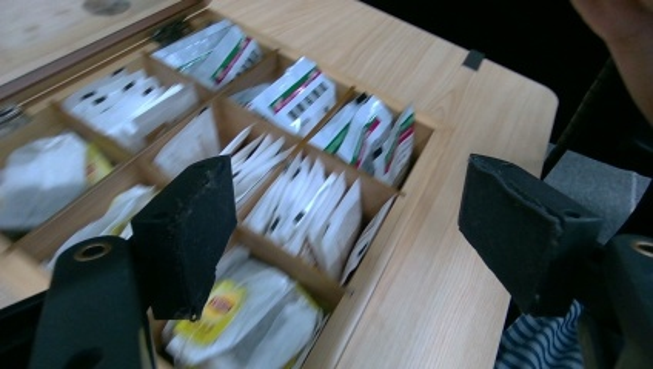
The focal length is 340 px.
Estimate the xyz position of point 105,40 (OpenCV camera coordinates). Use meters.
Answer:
(-0.150, -0.098, 0.224)

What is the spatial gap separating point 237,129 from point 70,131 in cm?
9.9

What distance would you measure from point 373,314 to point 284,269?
9.1 cm

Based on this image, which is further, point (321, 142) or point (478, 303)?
point (478, 303)

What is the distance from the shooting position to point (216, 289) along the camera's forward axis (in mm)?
170

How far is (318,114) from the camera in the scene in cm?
24.2

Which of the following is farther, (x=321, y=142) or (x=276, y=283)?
(x=321, y=142)

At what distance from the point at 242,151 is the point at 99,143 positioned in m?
0.082

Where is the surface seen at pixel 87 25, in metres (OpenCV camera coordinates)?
(-0.262, -0.175, 0.362)

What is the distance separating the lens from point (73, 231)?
16.3 centimetres

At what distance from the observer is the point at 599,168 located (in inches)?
49.09

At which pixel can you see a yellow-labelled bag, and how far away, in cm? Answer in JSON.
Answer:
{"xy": [219, 303], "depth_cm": 16.1}

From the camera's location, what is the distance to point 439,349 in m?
0.223

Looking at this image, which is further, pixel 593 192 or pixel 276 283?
pixel 593 192

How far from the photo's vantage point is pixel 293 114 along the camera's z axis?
0.760 ft

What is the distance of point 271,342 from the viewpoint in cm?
15.7

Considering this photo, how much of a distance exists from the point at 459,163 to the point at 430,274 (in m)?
0.126

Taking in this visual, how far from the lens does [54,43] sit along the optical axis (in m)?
0.337
